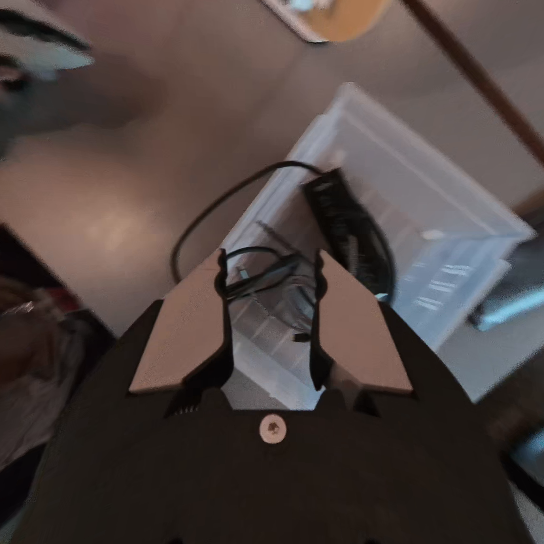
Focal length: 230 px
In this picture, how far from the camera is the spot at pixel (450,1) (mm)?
288 mm
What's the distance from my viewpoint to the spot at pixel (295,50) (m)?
0.294 m
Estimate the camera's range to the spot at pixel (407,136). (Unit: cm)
20.1 cm
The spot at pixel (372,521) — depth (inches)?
1.5 in
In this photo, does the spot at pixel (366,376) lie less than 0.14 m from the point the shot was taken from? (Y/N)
Y
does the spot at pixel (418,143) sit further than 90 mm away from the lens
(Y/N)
Y
